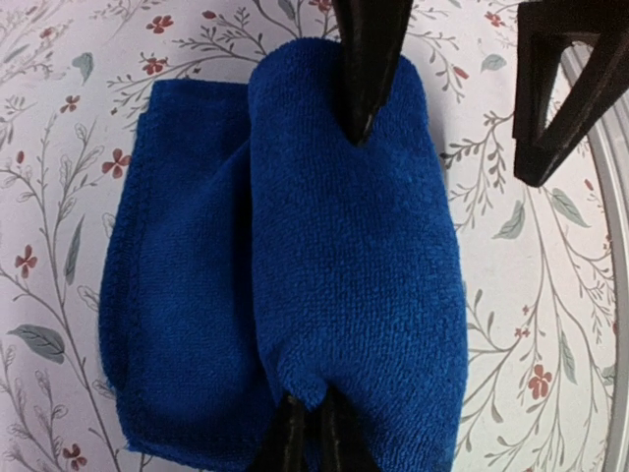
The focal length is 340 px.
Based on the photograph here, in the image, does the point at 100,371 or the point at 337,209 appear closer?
the point at 337,209

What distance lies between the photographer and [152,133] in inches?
4.84

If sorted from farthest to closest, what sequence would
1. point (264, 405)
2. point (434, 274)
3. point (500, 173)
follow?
point (500, 173) > point (264, 405) > point (434, 274)

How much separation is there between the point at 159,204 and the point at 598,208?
23.1cm

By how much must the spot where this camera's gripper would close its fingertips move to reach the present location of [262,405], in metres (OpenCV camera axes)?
(-0.017, 0.006, 0.007)

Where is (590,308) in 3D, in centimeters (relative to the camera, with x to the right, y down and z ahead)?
(14.7, 4.1, 13.2)

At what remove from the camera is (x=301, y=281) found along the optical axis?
0.260ft

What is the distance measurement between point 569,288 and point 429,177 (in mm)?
115

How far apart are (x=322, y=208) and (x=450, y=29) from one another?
17.8cm

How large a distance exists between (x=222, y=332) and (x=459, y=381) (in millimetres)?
75

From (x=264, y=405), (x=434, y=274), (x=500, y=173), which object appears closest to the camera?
(x=434, y=274)

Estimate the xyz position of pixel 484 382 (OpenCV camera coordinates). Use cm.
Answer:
(7.2, 6.3, 11.8)

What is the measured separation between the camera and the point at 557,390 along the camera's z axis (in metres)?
0.12

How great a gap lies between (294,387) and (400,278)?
0.04 m

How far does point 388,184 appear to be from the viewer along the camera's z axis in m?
0.08

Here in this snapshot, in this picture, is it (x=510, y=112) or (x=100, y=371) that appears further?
(x=510, y=112)

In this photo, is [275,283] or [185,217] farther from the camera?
[185,217]

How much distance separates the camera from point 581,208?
0.486 feet

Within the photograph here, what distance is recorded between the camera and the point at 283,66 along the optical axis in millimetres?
96

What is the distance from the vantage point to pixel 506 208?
0.14 metres

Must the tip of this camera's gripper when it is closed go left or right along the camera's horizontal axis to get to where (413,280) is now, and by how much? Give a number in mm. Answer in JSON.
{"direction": "right", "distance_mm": 24}

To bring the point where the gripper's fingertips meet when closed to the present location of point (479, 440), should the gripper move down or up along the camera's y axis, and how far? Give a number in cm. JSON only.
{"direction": "down", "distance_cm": 3.6}

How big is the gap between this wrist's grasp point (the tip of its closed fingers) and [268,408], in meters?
0.02

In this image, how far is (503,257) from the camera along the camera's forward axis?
0.440ft

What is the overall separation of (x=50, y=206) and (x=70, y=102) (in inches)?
2.33

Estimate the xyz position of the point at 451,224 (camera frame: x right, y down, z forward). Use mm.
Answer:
(41, -2, 92)

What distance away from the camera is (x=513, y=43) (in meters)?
0.18
